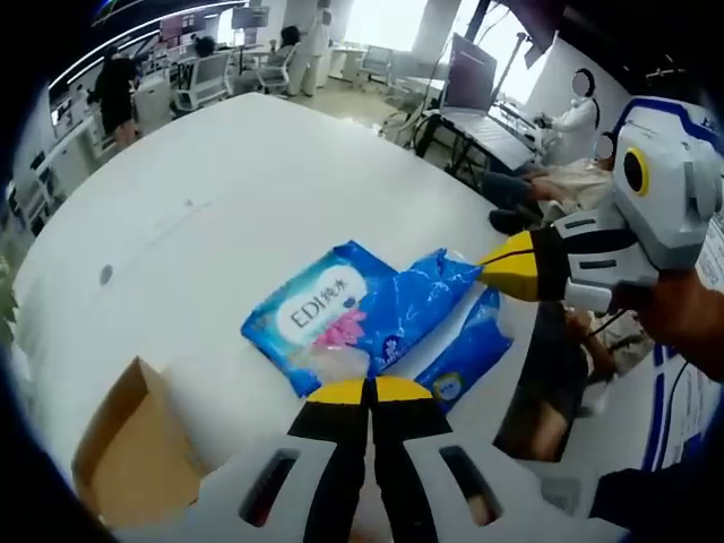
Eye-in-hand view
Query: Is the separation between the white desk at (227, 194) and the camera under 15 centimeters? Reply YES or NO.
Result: NO
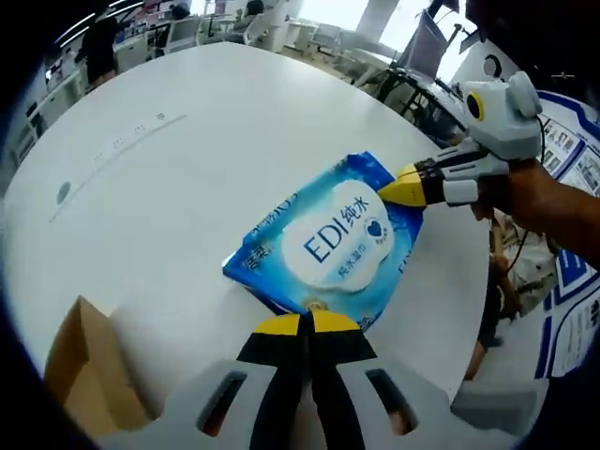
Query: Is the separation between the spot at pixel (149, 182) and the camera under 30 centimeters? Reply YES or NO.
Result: YES
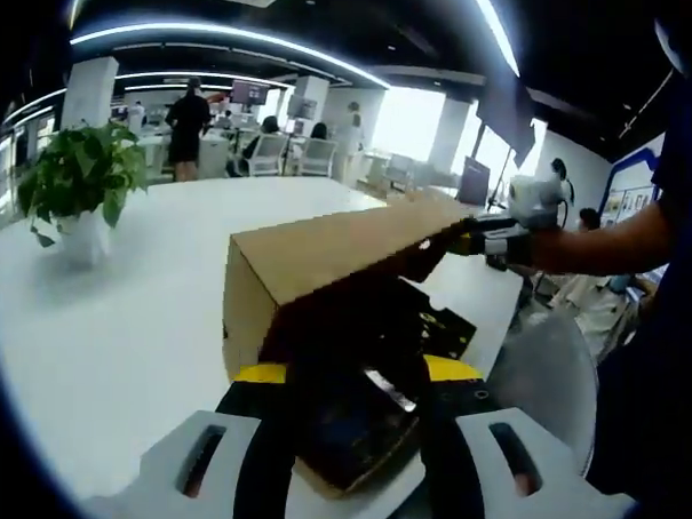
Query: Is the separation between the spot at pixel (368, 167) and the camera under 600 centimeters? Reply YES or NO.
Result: YES
